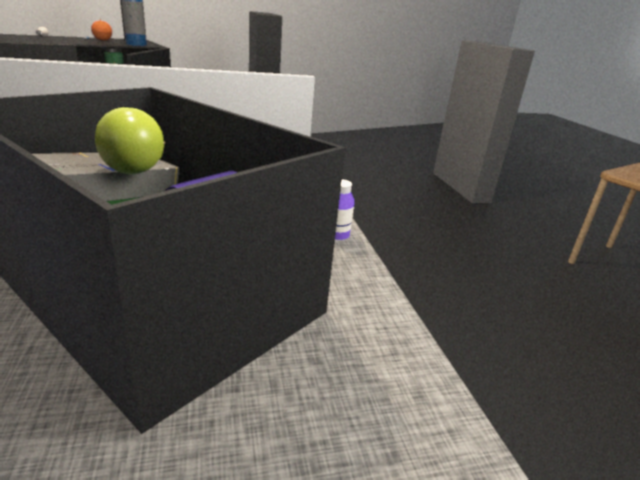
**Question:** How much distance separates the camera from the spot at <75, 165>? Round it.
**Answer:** 53 cm

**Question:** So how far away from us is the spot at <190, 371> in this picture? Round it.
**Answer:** 41 cm

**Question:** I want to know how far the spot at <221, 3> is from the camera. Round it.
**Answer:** 307 cm

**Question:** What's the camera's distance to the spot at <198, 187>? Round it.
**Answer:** 34 cm

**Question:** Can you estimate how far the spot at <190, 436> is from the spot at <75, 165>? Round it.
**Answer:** 35 cm

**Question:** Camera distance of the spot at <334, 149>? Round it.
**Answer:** 46 cm

